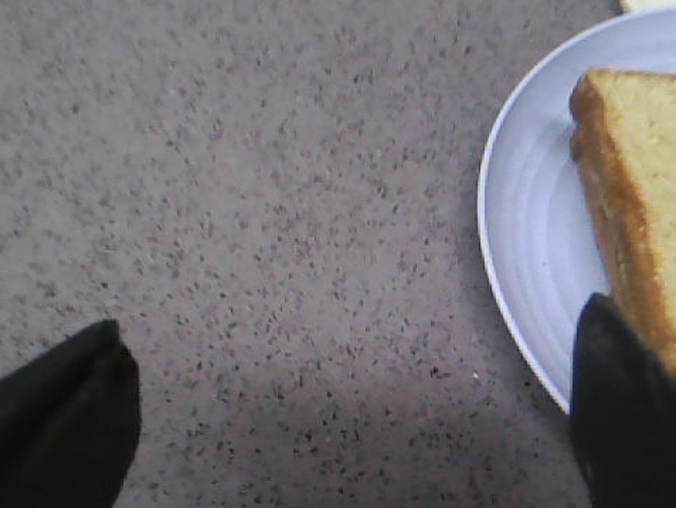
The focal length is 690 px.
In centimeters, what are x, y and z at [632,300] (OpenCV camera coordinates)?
(9.4, 1.5, 22.0)

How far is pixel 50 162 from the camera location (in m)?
0.305

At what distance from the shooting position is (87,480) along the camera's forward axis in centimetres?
8.9

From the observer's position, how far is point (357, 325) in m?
0.265

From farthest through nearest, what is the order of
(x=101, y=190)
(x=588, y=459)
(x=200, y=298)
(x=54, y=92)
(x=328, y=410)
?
(x=54, y=92) → (x=101, y=190) → (x=200, y=298) → (x=328, y=410) → (x=588, y=459)

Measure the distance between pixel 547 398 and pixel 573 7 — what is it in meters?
0.196

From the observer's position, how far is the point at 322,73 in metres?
0.322

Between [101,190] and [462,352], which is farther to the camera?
[101,190]

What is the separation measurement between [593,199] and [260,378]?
145 mm

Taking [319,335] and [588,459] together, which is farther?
[319,335]

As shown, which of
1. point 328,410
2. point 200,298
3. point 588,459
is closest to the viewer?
point 588,459

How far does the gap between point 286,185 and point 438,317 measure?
0.086 meters

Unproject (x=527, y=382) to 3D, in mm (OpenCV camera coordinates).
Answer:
(69, 46, 252)

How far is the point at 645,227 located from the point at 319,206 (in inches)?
5.09

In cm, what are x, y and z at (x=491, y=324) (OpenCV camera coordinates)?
(5.8, 2.7, 26.3)

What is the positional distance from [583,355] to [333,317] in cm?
16.8

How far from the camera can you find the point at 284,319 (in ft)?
0.877

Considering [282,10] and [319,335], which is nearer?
[319,335]

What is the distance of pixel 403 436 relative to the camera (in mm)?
246

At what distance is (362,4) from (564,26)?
0.326ft

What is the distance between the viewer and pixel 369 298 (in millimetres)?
270

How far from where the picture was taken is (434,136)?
0.303 metres

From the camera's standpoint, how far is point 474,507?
0.769 ft
